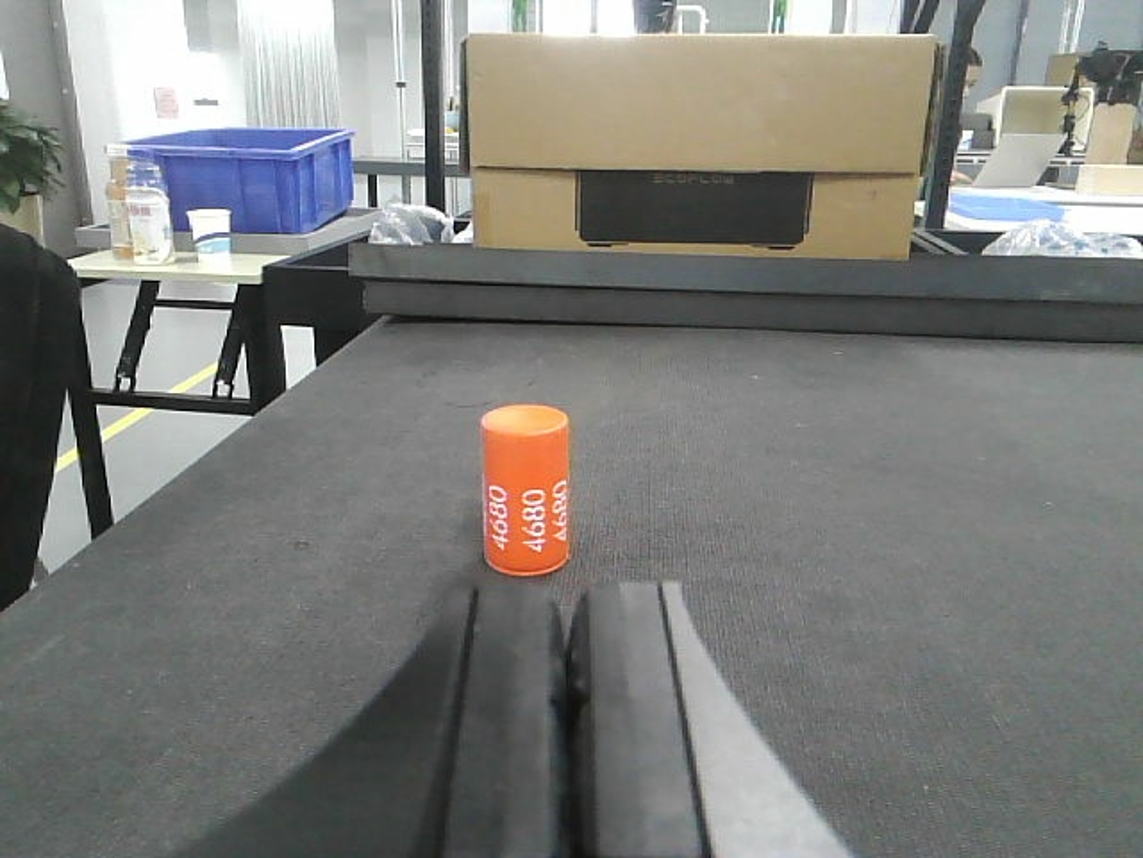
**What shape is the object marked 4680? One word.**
Cylinder

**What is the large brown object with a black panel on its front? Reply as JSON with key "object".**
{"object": "cardboard box"}

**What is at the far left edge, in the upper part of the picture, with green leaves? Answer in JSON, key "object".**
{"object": "plant"}

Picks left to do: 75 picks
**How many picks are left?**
There are 75 picks left to do.

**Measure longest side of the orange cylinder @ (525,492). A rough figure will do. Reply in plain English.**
9 cm or so.

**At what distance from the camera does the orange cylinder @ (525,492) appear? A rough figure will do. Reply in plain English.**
I'd estimate 44 cm.

